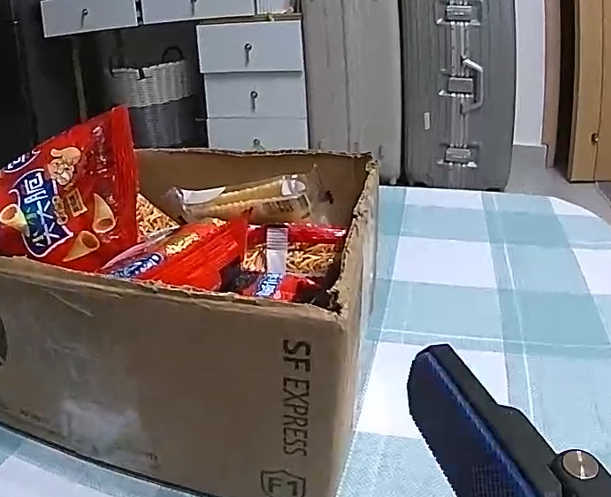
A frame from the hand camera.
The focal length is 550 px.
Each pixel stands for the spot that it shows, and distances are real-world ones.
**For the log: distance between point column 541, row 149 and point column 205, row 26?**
Looks like 164 centimetres.

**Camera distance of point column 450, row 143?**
Looks like 181 centimetres.

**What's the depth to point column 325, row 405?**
Its depth is about 20 centimetres.

